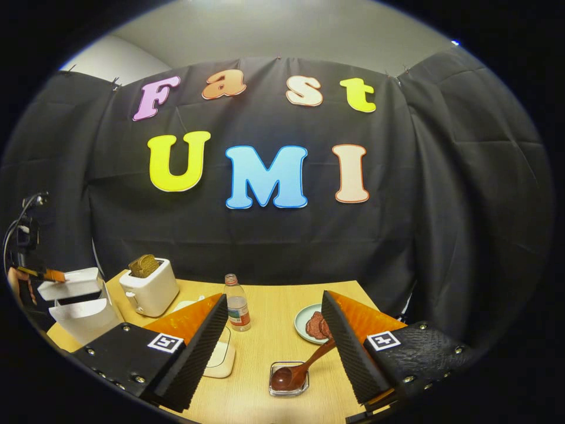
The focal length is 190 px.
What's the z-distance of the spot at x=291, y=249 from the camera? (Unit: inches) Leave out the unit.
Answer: 31.3
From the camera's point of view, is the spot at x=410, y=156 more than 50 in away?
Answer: No
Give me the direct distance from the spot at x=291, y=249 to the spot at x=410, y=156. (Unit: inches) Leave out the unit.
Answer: 31.9
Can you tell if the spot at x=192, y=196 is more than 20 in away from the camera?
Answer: Yes
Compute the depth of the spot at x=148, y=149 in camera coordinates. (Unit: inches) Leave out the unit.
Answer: 27.4
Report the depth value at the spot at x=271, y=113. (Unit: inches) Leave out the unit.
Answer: 29.6
